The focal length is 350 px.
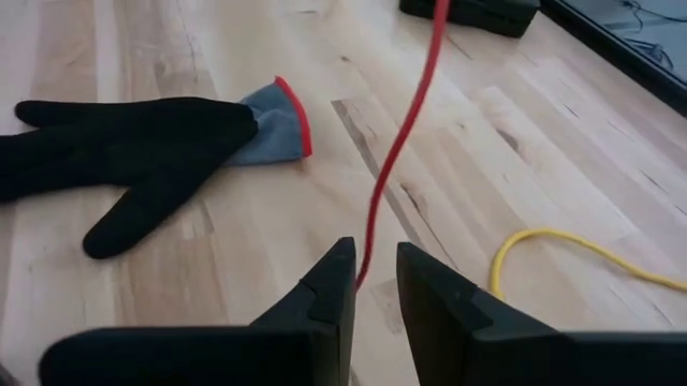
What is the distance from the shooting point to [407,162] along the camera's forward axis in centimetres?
27.0

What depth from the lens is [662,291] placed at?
0.230 m

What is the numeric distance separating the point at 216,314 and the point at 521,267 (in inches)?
7.49

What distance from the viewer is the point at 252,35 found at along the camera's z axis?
0.347 m

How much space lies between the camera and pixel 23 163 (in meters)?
0.204

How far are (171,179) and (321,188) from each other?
0.320ft

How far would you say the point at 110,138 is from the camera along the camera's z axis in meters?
0.231

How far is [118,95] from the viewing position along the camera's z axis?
27.3cm

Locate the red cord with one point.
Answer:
(396, 148)

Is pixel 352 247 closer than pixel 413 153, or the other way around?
pixel 352 247

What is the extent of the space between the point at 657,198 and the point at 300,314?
0.345 m

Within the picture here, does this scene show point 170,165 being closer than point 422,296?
No

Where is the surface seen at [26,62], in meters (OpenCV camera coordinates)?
(-0.262, -0.109, 0.283)

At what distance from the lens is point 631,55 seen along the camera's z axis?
39.1 cm

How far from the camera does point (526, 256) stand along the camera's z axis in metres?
0.233

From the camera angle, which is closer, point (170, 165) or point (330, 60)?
point (170, 165)

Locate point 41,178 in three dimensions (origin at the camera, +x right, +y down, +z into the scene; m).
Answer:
(-0.184, -0.010, 0.207)

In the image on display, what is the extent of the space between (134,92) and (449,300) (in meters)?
0.302

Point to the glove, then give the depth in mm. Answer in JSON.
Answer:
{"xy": [128, 145], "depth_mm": 231}
